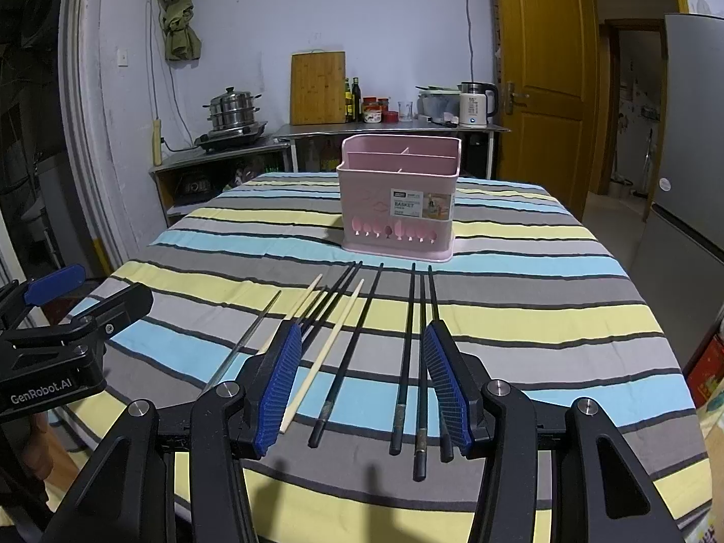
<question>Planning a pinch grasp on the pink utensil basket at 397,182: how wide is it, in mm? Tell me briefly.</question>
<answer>roughly 137 mm</answer>
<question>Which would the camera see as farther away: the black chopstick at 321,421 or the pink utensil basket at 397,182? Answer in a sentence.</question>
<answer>I think the pink utensil basket.</answer>
